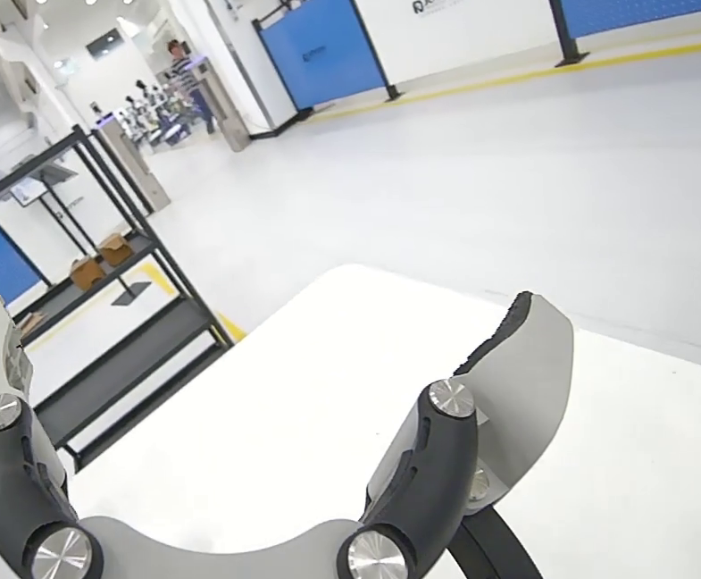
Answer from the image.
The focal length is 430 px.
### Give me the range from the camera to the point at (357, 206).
259 cm.

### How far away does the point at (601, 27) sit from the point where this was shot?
270 cm.

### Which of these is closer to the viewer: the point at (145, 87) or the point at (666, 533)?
The point at (666, 533).

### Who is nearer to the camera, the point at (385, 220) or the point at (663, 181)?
The point at (663, 181).

